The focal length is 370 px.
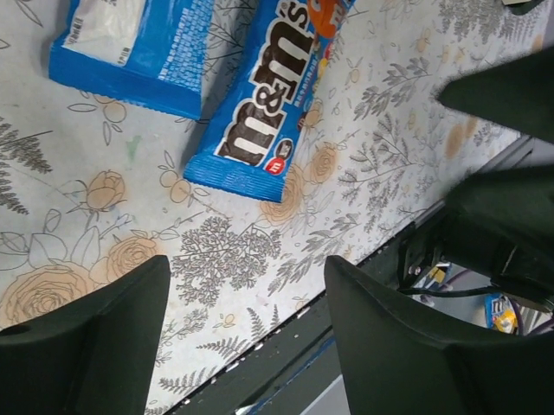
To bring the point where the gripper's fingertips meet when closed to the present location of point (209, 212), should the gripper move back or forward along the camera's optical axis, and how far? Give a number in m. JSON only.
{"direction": "forward", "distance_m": 0.060}

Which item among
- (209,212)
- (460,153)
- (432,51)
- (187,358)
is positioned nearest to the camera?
(209,212)

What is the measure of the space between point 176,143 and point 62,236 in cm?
6.7

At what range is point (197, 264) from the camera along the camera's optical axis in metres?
0.21

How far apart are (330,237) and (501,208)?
0.545ft

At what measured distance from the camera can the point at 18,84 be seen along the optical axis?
0.13 metres

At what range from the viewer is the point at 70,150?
0.485ft

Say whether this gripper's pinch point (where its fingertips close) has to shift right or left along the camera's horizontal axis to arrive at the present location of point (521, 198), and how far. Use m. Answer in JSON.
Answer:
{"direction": "right", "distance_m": 0.099}

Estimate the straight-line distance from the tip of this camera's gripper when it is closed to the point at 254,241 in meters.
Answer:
0.09

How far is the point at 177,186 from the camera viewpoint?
18.9 cm

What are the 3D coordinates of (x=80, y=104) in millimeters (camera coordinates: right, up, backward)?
(-80, 42, -145)

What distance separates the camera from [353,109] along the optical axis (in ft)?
0.89

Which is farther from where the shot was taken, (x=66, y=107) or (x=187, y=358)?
(x=187, y=358)

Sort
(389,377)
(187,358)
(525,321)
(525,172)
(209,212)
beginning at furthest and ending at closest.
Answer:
(525,321) → (187,358) → (209,212) → (525,172) → (389,377)

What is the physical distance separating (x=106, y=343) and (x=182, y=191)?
0.390ft

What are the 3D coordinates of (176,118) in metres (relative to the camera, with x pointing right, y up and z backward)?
(-0.049, 0.043, -0.177)

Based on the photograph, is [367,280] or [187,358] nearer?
[367,280]

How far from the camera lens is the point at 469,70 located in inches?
15.31

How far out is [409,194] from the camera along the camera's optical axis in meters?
0.38

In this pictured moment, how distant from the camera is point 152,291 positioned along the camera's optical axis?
0.392 feet

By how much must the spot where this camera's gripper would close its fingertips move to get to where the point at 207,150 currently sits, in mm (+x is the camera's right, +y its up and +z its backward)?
(-23, 48, -34)

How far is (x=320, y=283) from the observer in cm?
31.3

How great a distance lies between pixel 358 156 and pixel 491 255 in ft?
0.71

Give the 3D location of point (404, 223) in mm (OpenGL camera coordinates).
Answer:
(130, -17, -390)

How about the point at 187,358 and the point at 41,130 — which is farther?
the point at 187,358

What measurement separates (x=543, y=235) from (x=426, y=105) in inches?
8.97

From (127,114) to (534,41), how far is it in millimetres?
544
